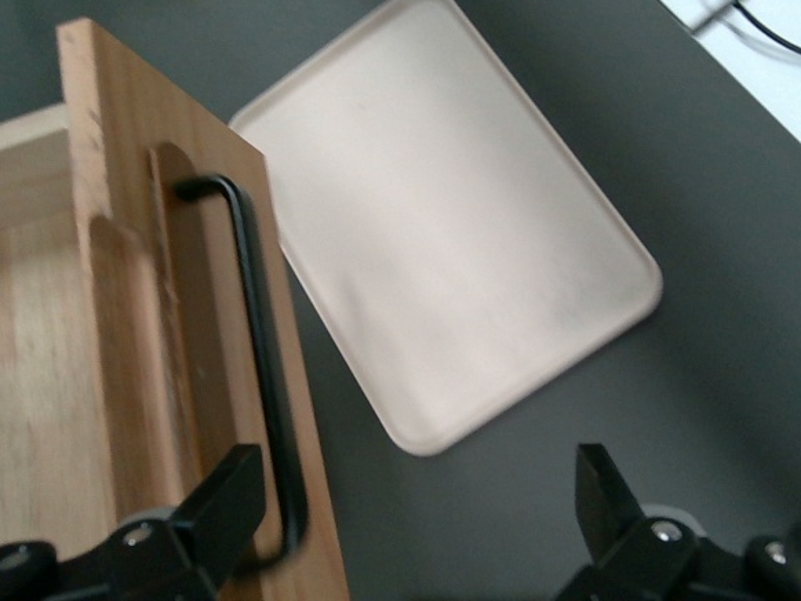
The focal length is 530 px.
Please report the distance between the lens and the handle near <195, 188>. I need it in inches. 8.8 in
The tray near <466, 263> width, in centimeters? 27.5 cm
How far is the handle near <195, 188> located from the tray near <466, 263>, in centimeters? 29.4 cm
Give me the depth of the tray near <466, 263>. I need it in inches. 19.2 in
